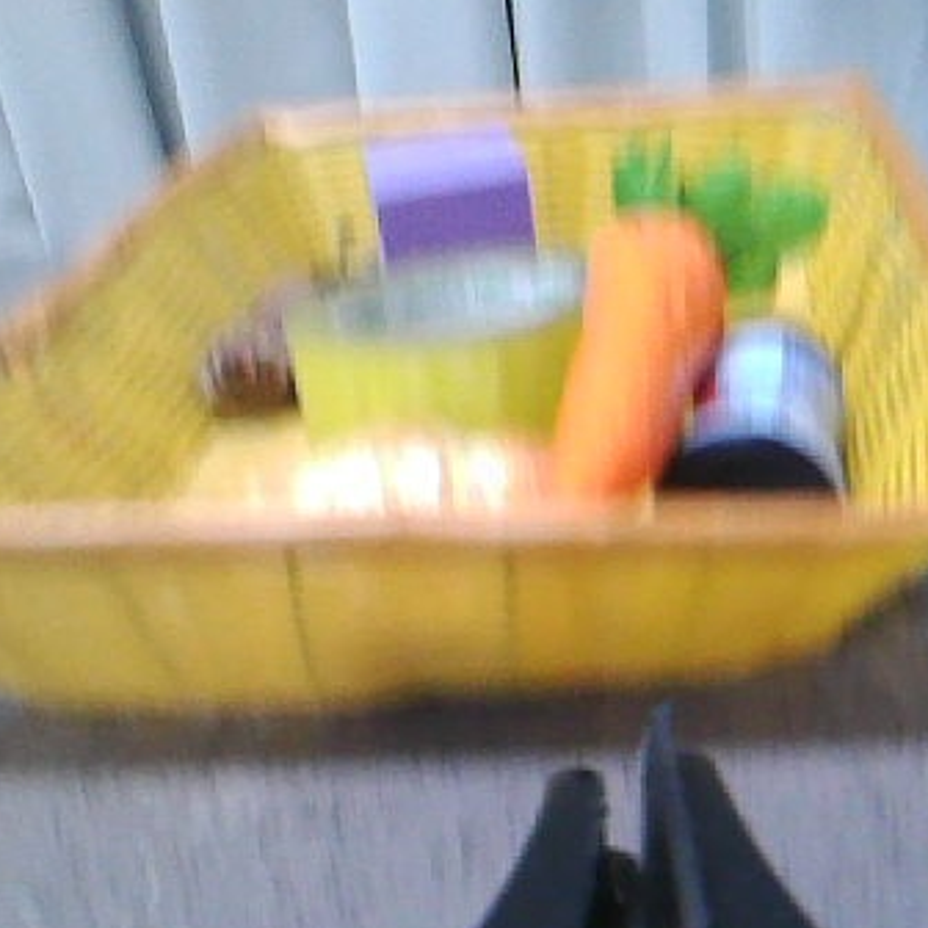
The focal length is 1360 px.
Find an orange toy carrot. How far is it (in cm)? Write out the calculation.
Location: (653, 307)
Opposite edges: (579, 346), (704, 369)
Size in the image = √((704 − 579)² + (369 − 346)²) = 127 px
Physical size ≈ 3.4 cm
Distance from the camera = focal length × physical size / size in the image = 1360 × 3.4 / 127 = 36.4 cm
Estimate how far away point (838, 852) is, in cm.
27.0
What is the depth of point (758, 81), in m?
0.730
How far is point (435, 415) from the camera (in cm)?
39.5
